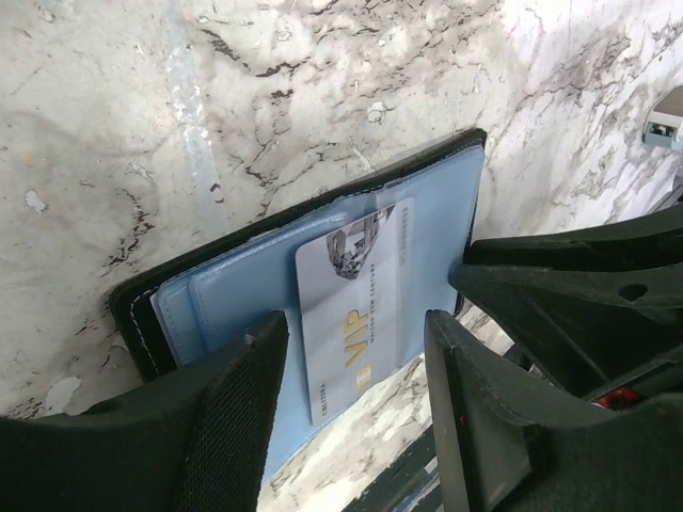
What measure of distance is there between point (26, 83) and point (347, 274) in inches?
3.99

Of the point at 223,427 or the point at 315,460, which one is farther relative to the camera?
the point at 315,460

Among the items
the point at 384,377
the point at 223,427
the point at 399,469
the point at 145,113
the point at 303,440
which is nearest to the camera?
the point at 223,427

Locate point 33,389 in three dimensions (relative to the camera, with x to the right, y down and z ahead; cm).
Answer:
(-7.2, 3.2, 11.4)

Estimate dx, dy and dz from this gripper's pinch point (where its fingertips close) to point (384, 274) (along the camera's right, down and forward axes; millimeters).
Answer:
(12, -13, 28)

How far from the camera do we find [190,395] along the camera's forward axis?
81 mm

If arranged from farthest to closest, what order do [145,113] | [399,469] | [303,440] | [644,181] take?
[644,181]
[399,469]
[303,440]
[145,113]

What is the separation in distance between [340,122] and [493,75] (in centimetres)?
8.7

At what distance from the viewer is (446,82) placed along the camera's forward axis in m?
0.172

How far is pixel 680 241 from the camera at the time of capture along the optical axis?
167mm

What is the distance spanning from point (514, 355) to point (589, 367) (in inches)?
6.96

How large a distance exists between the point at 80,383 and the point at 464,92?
0.163 metres

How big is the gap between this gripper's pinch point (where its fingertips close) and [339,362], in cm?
3.6

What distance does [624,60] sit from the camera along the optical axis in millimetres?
285

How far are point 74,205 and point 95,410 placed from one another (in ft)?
0.161

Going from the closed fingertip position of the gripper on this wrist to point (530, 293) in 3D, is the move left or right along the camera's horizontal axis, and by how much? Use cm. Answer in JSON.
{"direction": "right", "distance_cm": 7.7}

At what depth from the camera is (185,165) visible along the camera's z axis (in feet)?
0.384

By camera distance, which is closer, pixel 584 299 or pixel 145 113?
pixel 145 113

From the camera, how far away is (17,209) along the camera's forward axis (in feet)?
0.319

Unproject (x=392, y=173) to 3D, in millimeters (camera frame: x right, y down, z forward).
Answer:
(19, -30, 166)

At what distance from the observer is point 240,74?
117mm

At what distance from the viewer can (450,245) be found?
0.679ft

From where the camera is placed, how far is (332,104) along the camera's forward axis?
0.140 metres

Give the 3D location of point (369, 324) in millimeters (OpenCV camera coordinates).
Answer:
(12, 27, 183)

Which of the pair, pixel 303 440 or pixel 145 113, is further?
pixel 303 440

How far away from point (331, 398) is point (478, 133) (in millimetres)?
127

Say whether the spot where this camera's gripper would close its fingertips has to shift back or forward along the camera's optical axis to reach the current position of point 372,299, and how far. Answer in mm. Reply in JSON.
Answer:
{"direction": "forward", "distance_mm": 29}
